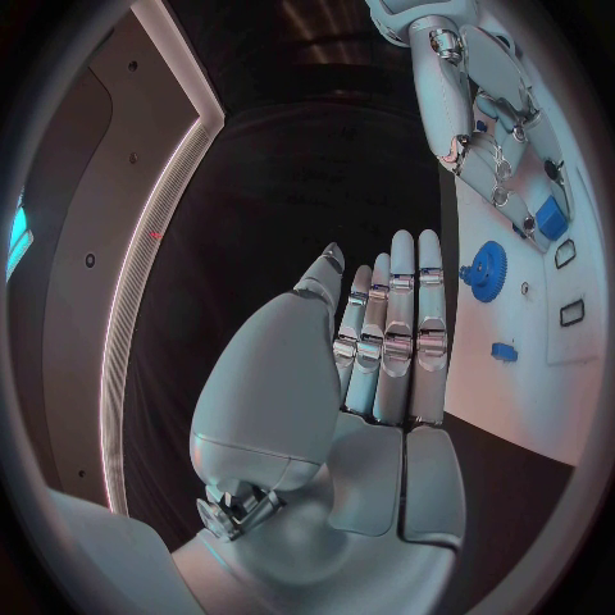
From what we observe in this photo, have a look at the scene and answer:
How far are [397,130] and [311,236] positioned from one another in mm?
622

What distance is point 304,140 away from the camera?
0.673 meters

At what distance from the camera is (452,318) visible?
0.727 feet

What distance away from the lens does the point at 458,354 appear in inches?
7.68

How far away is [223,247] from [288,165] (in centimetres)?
39.8

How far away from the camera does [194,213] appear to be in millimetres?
818

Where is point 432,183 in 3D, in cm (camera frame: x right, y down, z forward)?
(47.3, -38.4, 52.1)

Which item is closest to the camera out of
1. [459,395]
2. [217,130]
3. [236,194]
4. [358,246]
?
[459,395]

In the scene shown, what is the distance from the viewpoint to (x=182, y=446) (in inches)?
21.41

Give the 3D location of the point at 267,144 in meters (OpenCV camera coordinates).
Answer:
(-0.225, -0.674, 0.744)

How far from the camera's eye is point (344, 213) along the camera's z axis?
555mm

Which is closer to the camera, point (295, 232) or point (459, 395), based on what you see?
point (459, 395)

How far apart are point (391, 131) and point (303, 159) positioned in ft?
1.422

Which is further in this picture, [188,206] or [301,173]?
[188,206]

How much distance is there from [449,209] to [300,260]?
437mm

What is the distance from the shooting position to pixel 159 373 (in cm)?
66.0

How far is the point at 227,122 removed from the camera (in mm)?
980

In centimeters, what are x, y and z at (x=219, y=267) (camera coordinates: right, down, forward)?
(-37.7, -13.2, 66.4)

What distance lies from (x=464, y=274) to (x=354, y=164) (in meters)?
0.562

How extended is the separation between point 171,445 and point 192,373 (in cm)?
34.0

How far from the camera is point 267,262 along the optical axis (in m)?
0.600

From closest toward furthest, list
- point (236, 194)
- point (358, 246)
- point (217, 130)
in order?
point (358, 246), point (236, 194), point (217, 130)

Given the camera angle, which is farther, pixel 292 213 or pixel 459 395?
pixel 292 213
